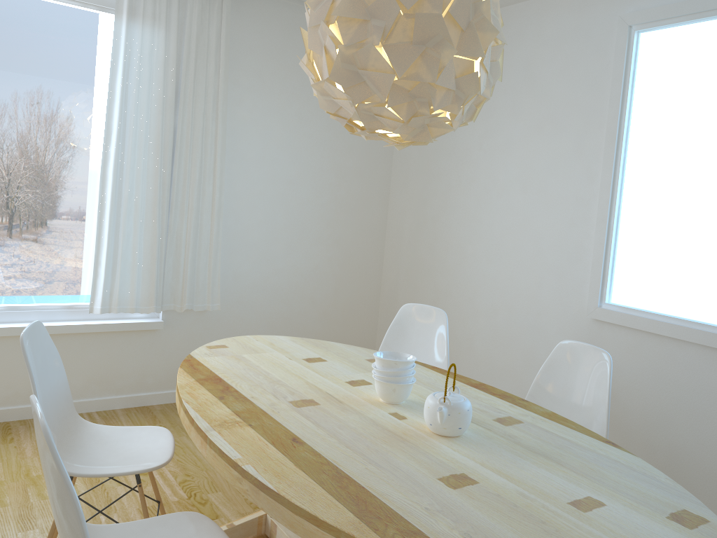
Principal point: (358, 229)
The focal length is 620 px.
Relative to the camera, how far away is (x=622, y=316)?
310cm

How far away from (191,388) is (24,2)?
257cm

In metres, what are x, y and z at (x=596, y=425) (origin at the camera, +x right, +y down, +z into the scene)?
(0.93, 0.76, 2.42)

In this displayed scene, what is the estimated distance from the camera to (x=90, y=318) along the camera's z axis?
3.73 m

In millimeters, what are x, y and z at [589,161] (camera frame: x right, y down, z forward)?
(1251, -371, 3360)

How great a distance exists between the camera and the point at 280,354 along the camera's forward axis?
263cm

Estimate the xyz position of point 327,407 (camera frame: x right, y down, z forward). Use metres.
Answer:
(-0.10, 0.58, 2.02)

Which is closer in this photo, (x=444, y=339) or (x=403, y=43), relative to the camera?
(x=403, y=43)

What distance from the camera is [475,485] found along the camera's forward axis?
155 centimetres

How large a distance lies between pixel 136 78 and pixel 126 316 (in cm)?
144

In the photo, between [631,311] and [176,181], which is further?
[176,181]

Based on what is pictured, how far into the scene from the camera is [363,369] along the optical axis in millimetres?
2513

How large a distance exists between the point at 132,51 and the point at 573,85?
8.34ft

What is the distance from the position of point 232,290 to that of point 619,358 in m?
2.41

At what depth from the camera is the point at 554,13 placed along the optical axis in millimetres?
3599

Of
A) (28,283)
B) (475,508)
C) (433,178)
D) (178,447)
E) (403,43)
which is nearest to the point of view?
(475,508)

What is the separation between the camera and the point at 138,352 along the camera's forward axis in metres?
3.85

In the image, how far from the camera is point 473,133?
410cm

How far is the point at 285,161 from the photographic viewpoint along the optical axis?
4296 millimetres

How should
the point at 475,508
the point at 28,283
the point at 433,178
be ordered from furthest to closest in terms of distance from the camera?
the point at 433,178 > the point at 28,283 > the point at 475,508

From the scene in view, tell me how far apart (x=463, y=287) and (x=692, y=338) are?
1536mm

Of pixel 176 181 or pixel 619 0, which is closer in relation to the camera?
pixel 619 0

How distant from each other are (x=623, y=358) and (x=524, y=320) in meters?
0.65
